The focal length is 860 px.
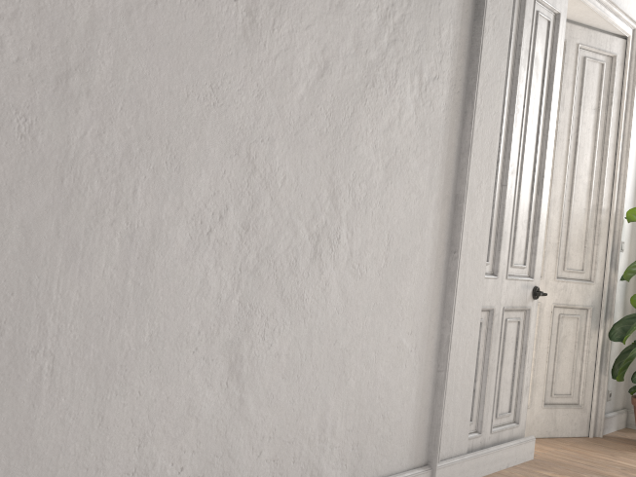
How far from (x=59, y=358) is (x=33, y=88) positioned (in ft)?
2.52

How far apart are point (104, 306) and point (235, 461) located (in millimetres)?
871

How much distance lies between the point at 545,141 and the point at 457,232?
1243 millimetres

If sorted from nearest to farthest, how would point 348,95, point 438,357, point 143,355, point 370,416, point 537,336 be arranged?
point 143,355, point 348,95, point 370,416, point 438,357, point 537,336

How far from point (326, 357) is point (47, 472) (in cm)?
131

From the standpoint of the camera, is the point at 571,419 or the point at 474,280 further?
the point at 571,419

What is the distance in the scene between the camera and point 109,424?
2.65m

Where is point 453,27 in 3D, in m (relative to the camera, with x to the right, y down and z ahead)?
(0.65, -1.01, 4.09)

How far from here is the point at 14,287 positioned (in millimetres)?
2339

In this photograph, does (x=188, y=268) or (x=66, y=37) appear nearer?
(x=66, y=37)

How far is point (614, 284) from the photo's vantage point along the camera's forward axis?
20.0 feet

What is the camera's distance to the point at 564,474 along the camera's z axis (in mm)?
4938

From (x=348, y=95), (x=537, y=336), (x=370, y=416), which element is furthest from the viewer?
(x=537, y=336)

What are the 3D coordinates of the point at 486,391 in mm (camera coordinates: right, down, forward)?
(914, 830, 4737)

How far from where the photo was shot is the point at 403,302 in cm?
395

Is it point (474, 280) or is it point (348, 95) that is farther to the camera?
point (474, 280)

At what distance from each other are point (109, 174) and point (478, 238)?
2.42m

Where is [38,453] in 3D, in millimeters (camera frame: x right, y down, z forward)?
(-785, 601, 2457)

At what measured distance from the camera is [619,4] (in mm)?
5858

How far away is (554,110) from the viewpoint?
5.18 m

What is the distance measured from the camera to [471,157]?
171 inches

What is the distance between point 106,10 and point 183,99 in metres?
0.40

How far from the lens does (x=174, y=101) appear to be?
2729 mm
